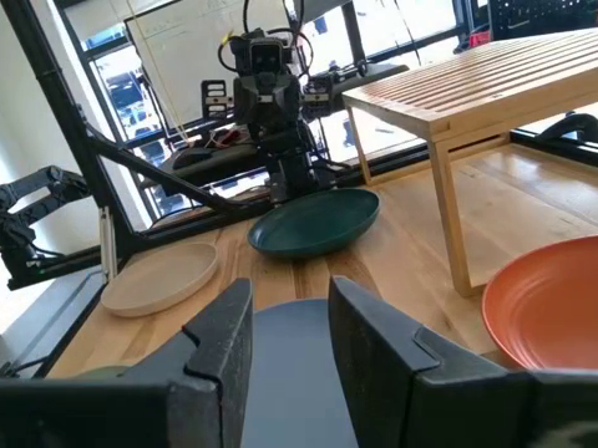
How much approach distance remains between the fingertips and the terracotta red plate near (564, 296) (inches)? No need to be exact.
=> 7 inches in the pointing direction.
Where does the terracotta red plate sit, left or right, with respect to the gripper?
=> Right, I think.
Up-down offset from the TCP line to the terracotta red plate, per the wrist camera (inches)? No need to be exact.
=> Move 4 inches down.
